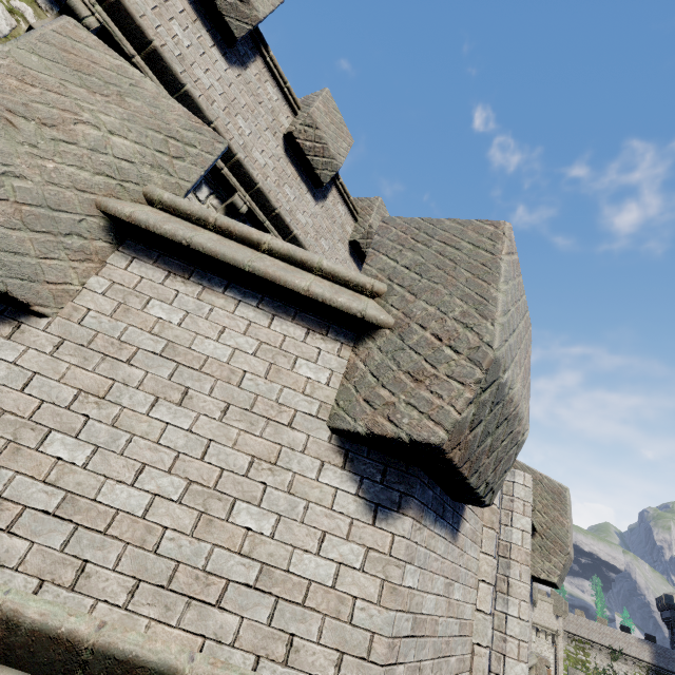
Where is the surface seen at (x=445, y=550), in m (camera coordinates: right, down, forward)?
(0.83, 1.64, 2.61)

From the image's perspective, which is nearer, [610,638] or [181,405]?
[181,405]

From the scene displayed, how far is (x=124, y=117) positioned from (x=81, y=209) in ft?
2.72

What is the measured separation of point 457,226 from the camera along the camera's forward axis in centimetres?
276

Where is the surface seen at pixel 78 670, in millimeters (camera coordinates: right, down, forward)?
(-1216, 1563, 1585)

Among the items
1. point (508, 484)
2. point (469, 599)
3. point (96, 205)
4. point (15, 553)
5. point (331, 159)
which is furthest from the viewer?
point (331, 159)

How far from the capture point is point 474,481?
2262mm

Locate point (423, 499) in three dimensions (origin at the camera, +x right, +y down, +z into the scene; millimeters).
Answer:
(584, 1100, 2293)

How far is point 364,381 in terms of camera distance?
2295mm

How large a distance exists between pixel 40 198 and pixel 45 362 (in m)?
1.03

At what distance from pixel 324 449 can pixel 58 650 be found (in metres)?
1.53

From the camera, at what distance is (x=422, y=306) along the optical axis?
2.43 meters

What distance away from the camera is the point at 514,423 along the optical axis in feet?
8.18

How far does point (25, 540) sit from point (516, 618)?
636 centimetres

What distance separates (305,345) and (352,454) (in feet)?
2.69

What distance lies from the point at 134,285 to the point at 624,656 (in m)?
81.2

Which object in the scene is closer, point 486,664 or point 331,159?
point 486,664

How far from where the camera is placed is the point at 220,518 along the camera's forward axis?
1.88 meters

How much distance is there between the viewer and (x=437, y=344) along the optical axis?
2170mm

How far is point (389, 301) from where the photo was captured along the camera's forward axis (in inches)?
104

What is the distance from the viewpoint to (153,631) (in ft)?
5.32

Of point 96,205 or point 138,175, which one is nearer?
point 96,205

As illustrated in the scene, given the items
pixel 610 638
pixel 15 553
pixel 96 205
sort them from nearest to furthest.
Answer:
pixel 15 553, pixel 96 205, pixel 610 638
